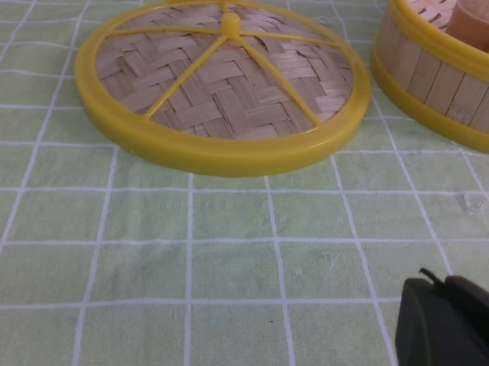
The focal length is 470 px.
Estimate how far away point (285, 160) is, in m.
0.30
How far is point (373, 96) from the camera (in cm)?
38.1
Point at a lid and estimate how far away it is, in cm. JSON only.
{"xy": [233, 102], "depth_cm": 30.7}
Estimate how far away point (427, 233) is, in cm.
28.1
